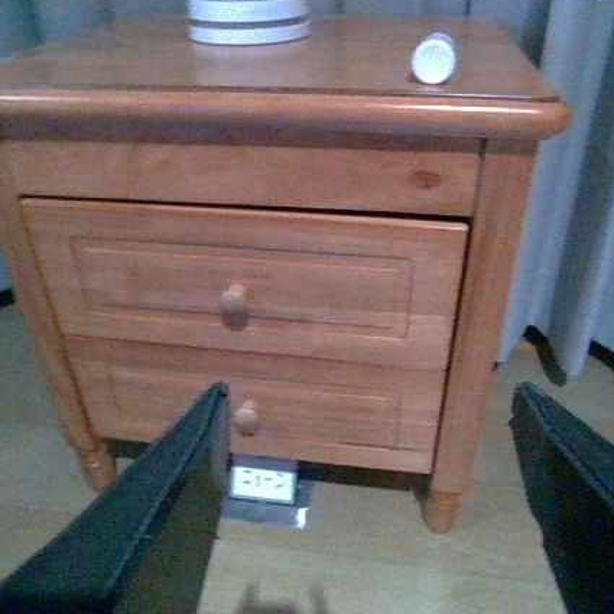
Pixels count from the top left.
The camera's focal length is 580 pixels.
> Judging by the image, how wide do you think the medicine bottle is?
3.3 cm.
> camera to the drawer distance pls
53.3 cm.
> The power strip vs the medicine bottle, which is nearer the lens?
The medicine bottle.
